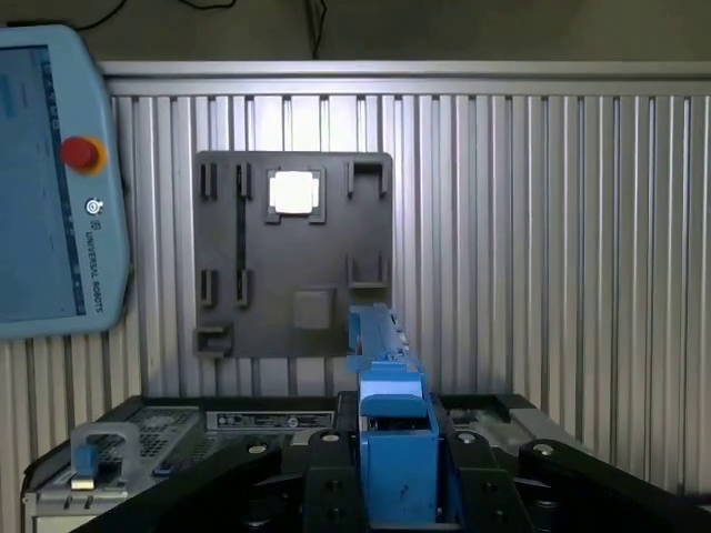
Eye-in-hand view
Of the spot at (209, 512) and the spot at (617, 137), the spot at (209, 512) is higher.
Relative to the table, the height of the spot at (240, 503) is thirty-seven centimetres.
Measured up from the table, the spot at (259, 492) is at thirty-seven centimetres.
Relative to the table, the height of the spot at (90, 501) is sixteen centimetres.
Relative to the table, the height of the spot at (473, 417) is four centimetres.
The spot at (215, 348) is three centimetres above the table.
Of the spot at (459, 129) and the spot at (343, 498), the spot at (459, 129) is lower.
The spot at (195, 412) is two centimetres above the table.
